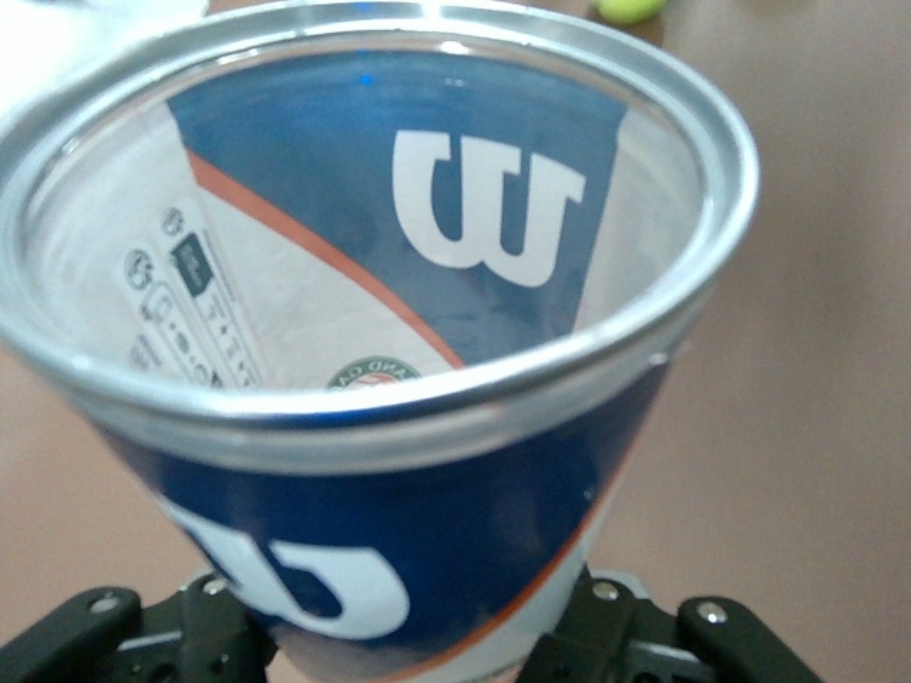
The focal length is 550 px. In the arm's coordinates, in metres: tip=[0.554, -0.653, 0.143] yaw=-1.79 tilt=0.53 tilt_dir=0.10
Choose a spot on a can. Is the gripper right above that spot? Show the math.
Can: pixel (365, 266)
Spot straight below the gripper: (425, 556)
Gap right in the picture ≈ -0.005 m
Gap up in the picture ≈ 0.073 m
Picture right, in the arm's axes = (cos(yaw), sin(yaw)) = (cos(-1.79), sin(-1.79)) = (-0.217, -0.976)
Picture up, in the arm's axes = (-sin(yaw), cos(yaw)) = (0.976, -0.217)
Move = gap right × picture right + gap up × picture up = -0.005 × (-0.217, -0.976) + 0.073 × (0.976, -0.217) = (0.072, -0.011) m
Goal = tip + move = (0.554, -0.653) + (0.072, -0.011) = (0.626, -0.664) m
Length of the move = √(0.072² + (-0.011)²) = 0.073 m
Lined up (within 0.02 m)? 0.073 ≥ 0.02, so no
